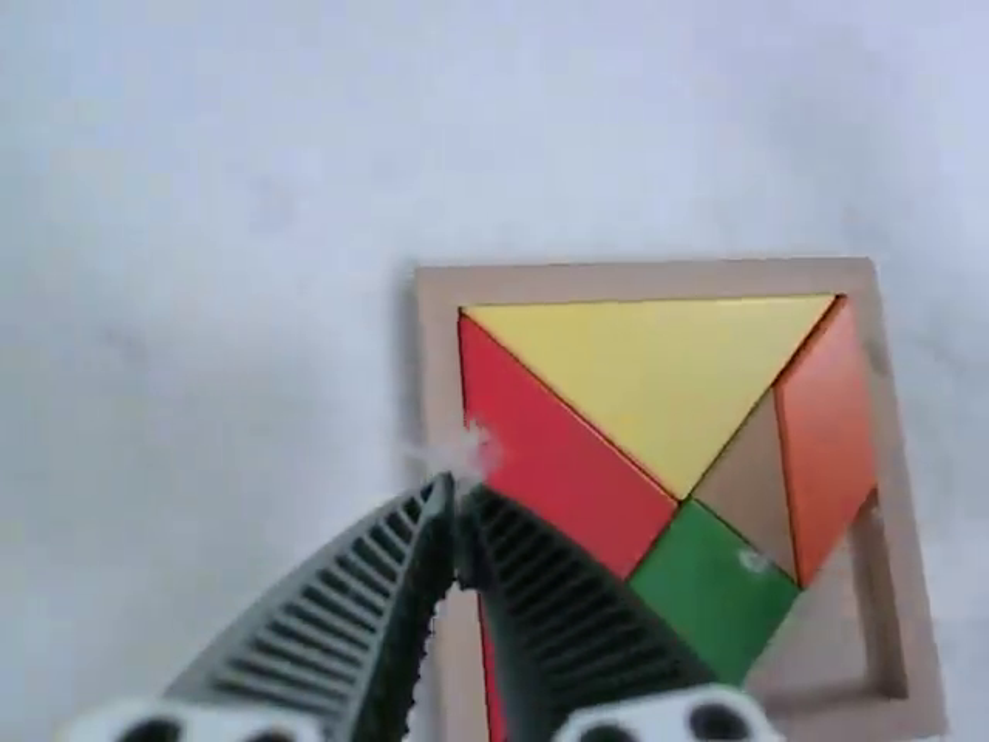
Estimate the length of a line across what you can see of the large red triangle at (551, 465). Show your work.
True size ≈ 5.4 cm
Edges: (464, 388), (647, 550)
Apparent size = sqrt((647 - 464)^2 + (550 - 388)^2) = 244 px
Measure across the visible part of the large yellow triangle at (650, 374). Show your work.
True size ≈ 4.1 cm
Edges: (648, 300), (654, 476)
Apparent size = sqrt((654 - 648)^2 + (476 - 300)^2) = 176 px
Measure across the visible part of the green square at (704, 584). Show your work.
True size ≈ 3.3 cm
Edges: (655, 544), (769, 637)
Apparent size = sqrt((769 - 655)^2 + (637 - 544)^2) = 147 px
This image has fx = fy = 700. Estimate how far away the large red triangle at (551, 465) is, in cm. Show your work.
Depth = focal length * true size / apparent size = 700 * 5.4 / 244 = 15.5 cm
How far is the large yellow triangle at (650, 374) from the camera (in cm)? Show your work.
Depth = focal length * true size / apparent size = 700 * 4.1 / 176 = 16.3 cm
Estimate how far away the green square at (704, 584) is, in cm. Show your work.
Depth = focal length * true size / apparent size = 700 * 3.3 / 147 = 15.7 cm
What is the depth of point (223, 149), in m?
0.164
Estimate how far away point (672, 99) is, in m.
0.185
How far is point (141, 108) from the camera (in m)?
0.162
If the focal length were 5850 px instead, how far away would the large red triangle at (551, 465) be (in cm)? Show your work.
Depth = focal length * true size / apparent size = 5850 * 5.4 / 244 = 129.5 cm
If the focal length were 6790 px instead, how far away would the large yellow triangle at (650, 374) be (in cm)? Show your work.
Depth = focal length * true size / apparent size = 6790 * 4.1 / 176 = 158.2 cm
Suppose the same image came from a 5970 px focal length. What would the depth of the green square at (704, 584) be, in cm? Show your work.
Depth = focal length * true size / apparent size = 5970 * 3.3 / 147 = 134.0 cm
